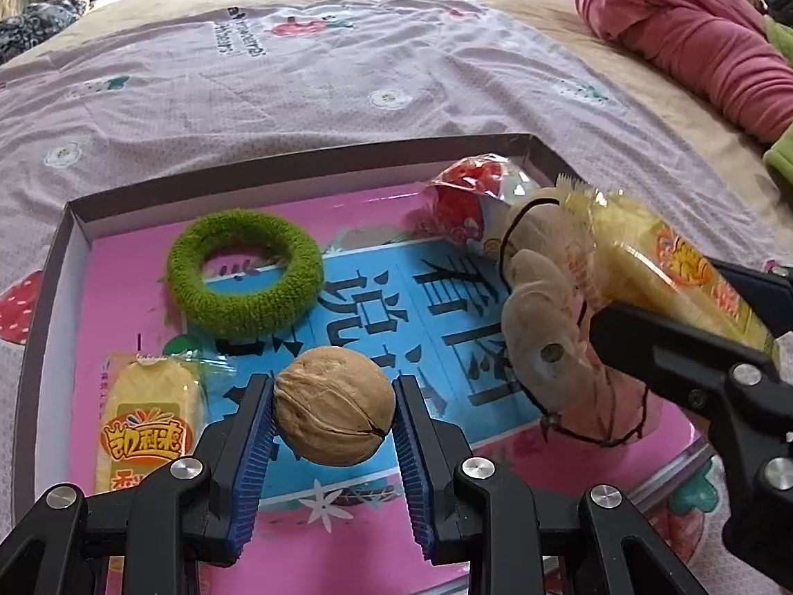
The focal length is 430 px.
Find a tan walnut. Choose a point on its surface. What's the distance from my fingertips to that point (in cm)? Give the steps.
Where the fingertips would meet: at (336, 388), depth ≈ 13.1 cm
Tan walnut: at (334, 406), depth ≈ 10.1 cm
Forward = object depth − fingertip depth = 10.1 − 13.1 = -3.0 cm
Right of the fingertips ≈ 0.0 cm
Down from the fingertips ≈ -0.3 cm
Straight-line distance = √(forward² + right² + down²) = √((-3.0)² + 0.0² + (-0.3)²) = 3.0 cm
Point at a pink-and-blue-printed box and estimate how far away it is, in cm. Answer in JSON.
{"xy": [68, 245], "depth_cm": 19.9}
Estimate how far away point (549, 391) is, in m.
0.15
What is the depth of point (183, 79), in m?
0.36
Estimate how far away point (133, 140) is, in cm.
28.4
